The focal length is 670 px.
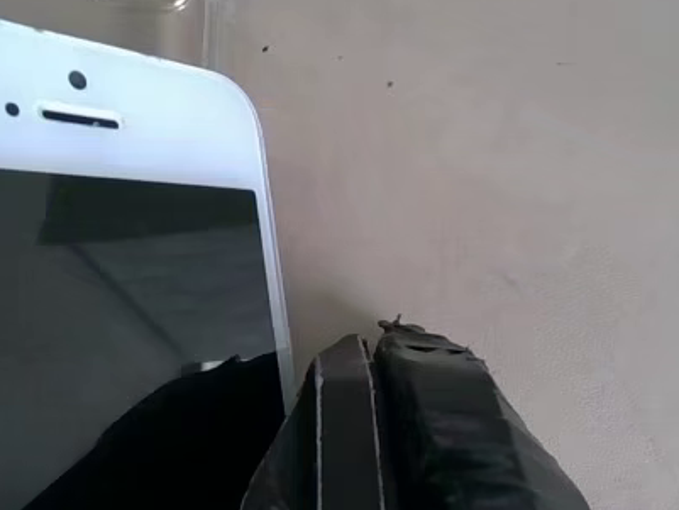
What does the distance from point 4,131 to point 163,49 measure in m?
0.03

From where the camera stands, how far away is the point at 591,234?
12.3 cm

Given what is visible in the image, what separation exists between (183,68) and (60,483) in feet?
0.20

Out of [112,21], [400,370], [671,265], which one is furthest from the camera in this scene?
[671,265]

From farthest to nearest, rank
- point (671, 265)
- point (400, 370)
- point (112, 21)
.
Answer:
point (671, 265) > point (112, 21) > point (400, 370)

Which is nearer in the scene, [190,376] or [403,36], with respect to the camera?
[190,376]

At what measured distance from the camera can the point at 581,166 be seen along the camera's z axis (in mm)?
125

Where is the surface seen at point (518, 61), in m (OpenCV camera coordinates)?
(0.033, -0.035, 0.125)

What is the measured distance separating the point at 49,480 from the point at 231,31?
7.3 centimetres

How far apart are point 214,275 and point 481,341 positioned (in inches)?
1.83

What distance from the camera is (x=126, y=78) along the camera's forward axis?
0.308ft

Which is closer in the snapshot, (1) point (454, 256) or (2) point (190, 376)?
(2) point (190, 376)

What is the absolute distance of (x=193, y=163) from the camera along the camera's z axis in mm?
97

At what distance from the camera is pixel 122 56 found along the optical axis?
0.309ft

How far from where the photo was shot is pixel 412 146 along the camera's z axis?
0.379ft

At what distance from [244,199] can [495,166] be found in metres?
0.05

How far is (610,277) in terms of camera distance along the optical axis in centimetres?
12.2

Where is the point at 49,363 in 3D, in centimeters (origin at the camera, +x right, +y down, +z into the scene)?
(-3.6, 1.3, 8.0)

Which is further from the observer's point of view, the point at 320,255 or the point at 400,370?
the point at 320,255

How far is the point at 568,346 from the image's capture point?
117 mm

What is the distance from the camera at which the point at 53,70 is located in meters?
0.09

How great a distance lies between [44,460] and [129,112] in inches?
1.87

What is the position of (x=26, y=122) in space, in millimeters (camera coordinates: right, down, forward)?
(-40, -17, 84)
